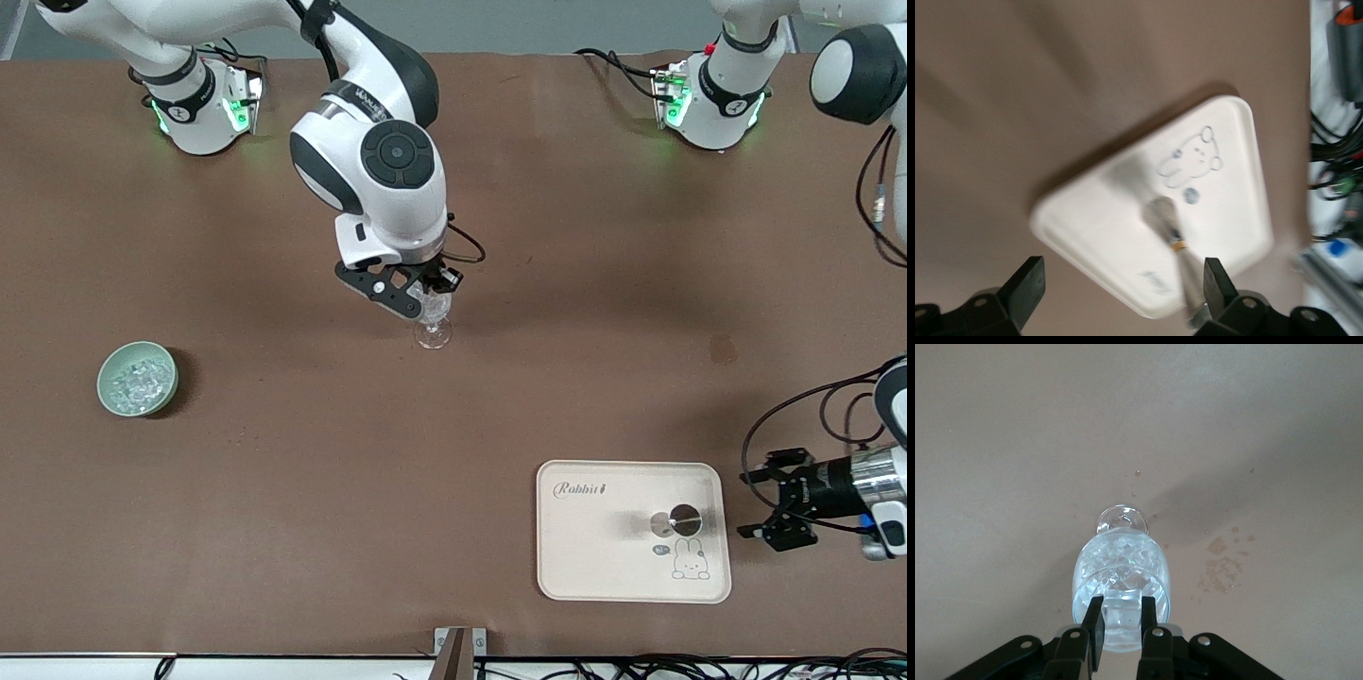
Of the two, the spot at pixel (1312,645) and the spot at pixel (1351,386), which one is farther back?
The spot at pixel (1312,645)

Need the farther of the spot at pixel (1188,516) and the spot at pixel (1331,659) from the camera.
The spot at pixel (1331,659)

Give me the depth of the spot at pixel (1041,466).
34.5 cm

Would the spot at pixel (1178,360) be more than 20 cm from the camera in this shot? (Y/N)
Y

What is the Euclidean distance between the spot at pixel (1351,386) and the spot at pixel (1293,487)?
14.3 cm

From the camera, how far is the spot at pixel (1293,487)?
36.8 cm

